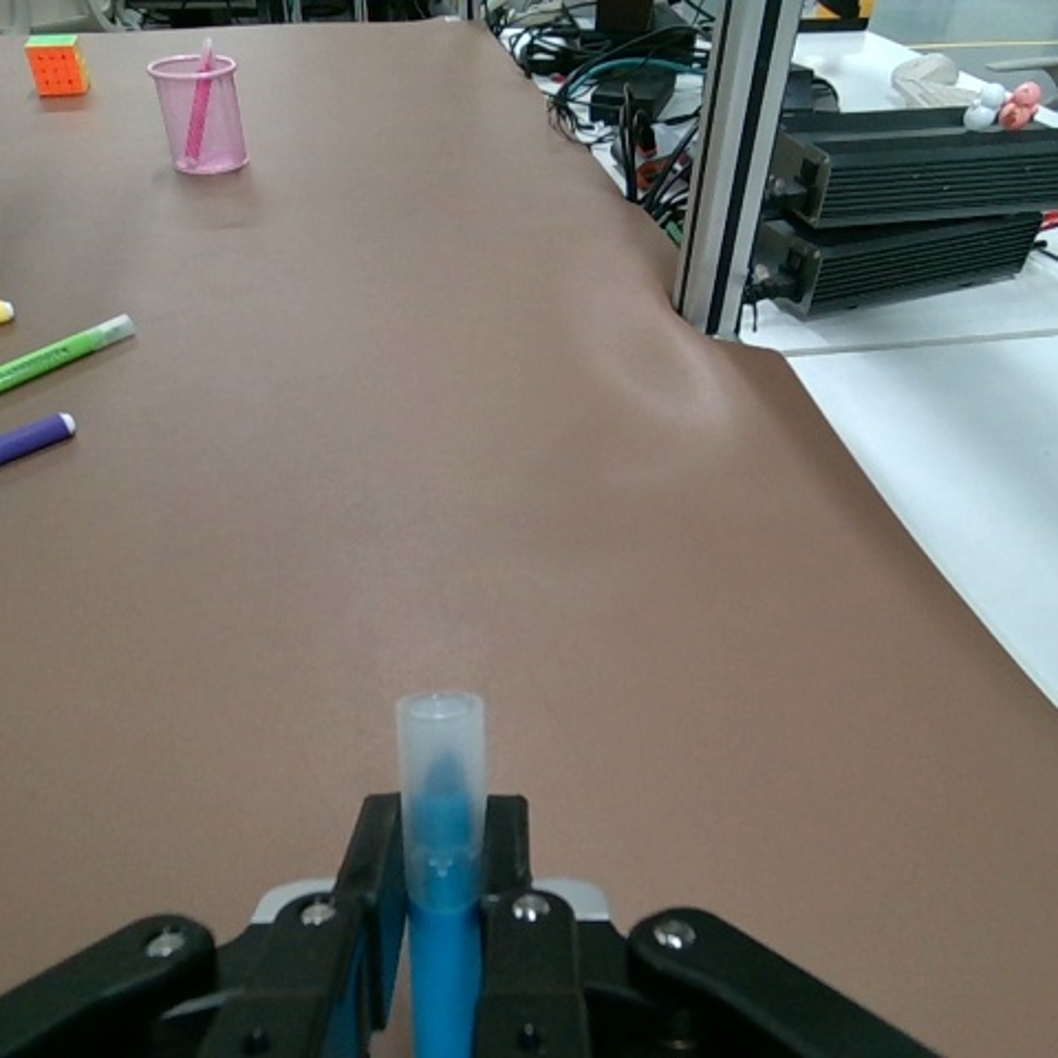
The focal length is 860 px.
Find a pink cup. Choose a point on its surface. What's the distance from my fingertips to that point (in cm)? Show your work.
Where the fingertips would meet: at (445, 843), depth ≈ 16.4 cm
Pink cup: at (195, 98), depth ≈ 85.5 cm
Forward = object depth - fingertip depth = 85.5 - 16.4 = 69.1 cm
Right of the fingertips ≈ -29.8 cm
Down from the fingertips ≈ -49.9 cm
Total distance = √(forward² + right² + down²) = √(69.1² + (-29.8)² + (-49.9)²) = 90.3 cm
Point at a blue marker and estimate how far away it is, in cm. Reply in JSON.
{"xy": [439, 726], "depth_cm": 14.7}
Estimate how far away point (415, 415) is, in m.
0.57
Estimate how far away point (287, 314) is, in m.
0.67
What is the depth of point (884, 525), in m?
0.49
